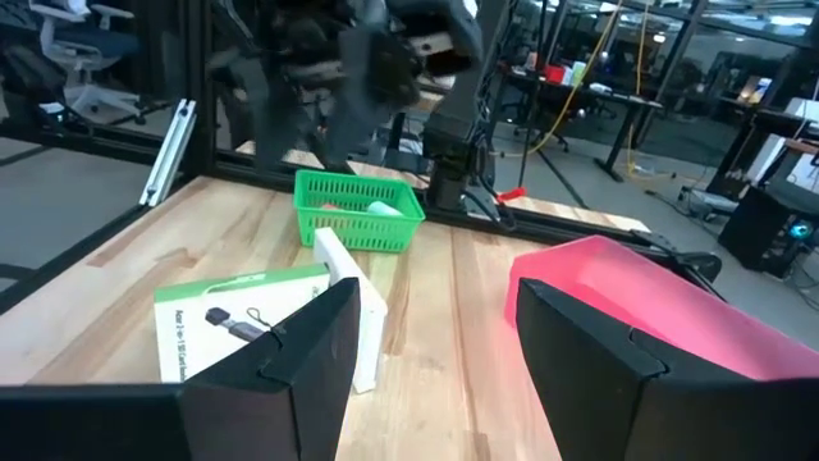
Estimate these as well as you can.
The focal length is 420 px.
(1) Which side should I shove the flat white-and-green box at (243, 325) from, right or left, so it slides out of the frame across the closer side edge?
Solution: right
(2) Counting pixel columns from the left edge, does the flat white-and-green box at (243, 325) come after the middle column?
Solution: no
